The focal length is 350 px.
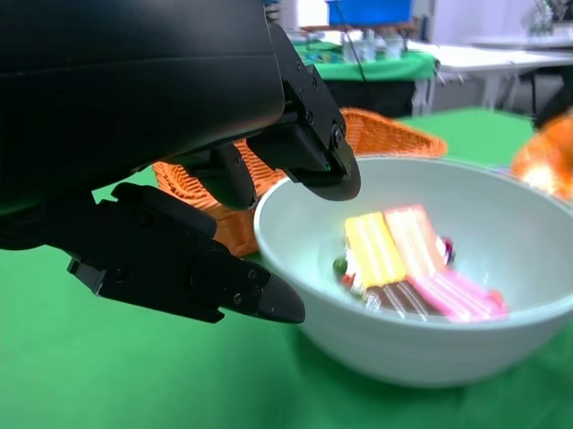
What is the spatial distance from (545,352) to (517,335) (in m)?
0.130

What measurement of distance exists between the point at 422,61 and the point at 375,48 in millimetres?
139

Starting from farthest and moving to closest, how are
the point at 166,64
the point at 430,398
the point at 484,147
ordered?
the point at 484,147 > the point at 430,398 > the point at 166,64

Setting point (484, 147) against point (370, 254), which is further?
point (484, 147)

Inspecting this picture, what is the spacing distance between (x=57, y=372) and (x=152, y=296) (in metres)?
0.206

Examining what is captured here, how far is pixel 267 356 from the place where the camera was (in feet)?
0.819

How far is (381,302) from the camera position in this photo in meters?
0.252

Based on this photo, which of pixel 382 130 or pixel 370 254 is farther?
pixel 382 130

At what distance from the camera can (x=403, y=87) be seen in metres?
1.038

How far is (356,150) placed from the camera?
483 millimetres

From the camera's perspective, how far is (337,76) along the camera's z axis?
0.955 m

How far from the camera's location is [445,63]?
1.136m

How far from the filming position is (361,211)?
1.059 feet

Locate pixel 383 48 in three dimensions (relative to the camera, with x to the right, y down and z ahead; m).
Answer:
(0.267, -0.492, 1.031)

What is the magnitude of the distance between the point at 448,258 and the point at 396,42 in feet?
3.104

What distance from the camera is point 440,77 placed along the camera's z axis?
3.720 feet

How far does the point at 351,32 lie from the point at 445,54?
0.444 meters

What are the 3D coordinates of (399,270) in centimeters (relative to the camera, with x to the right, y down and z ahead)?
(8.2, 4.2, 27.0)

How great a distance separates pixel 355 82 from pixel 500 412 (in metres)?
0.914

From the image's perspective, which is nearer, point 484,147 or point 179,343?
point 179,343

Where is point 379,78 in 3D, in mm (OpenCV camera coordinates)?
(245, -390, 995)

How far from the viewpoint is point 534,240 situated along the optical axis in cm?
24.1

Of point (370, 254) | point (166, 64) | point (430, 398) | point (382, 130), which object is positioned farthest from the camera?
point (382, 130)
